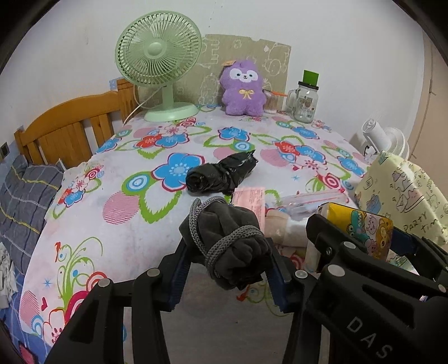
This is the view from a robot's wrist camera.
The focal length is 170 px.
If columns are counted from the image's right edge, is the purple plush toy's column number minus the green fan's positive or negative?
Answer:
negative
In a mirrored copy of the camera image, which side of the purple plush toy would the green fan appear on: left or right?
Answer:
right
